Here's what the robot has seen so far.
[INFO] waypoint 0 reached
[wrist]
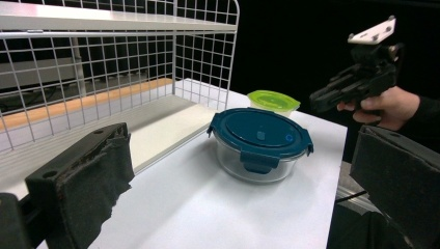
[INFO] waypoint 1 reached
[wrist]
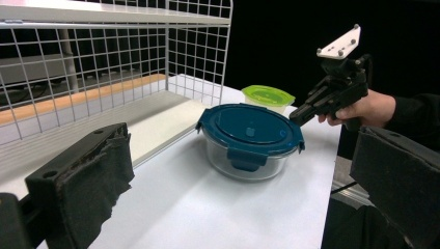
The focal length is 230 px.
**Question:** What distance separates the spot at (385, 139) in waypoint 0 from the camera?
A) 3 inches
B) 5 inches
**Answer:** A

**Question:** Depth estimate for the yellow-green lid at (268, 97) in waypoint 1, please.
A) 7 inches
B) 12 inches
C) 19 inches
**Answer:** C

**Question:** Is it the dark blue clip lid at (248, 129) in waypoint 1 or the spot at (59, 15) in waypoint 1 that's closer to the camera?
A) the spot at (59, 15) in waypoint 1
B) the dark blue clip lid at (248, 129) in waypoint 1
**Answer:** A

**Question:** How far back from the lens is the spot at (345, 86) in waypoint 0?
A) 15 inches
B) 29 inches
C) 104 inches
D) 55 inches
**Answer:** A

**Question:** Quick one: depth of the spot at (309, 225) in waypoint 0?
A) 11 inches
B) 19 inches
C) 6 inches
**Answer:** A

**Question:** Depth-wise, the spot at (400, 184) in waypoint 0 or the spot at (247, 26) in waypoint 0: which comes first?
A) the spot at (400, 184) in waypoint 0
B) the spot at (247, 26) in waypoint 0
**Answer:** A

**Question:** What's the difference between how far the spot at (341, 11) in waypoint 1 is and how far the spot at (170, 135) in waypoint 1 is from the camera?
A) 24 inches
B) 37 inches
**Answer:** A

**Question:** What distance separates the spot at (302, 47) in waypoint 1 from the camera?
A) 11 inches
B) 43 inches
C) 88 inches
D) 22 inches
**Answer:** B

